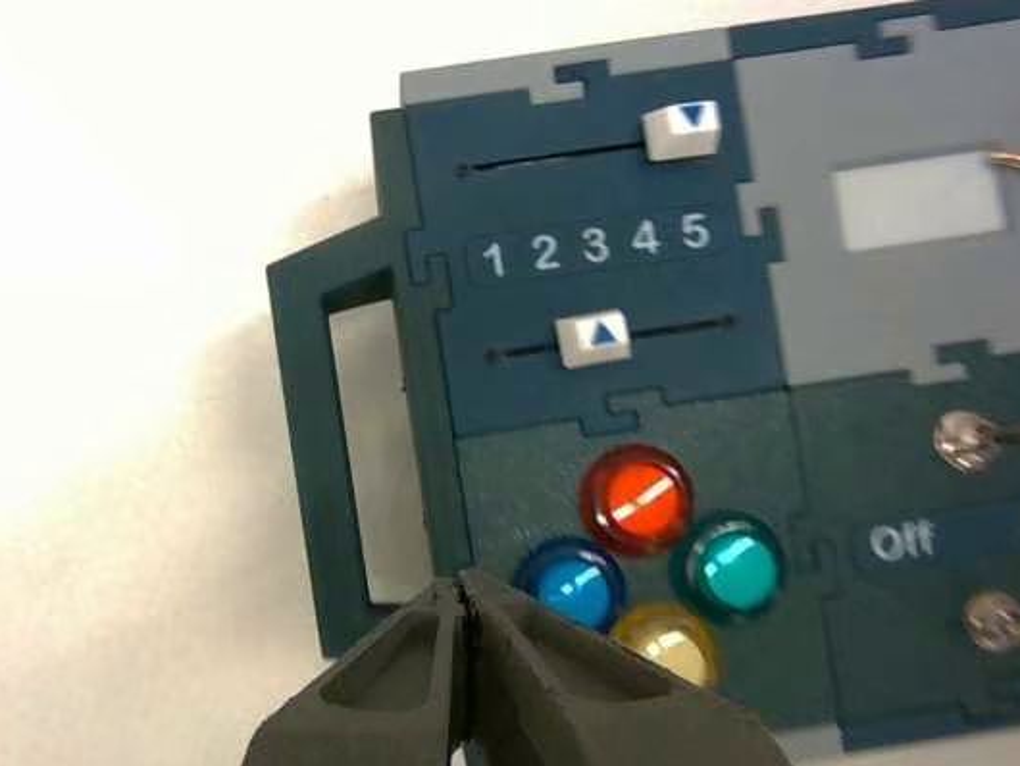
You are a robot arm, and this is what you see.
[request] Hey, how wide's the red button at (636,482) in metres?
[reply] Roughly 0.031 m
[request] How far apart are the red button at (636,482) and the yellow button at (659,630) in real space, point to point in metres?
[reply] Roughly 0.042 m
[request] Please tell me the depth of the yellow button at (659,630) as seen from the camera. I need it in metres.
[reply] Roughly 0.235 m
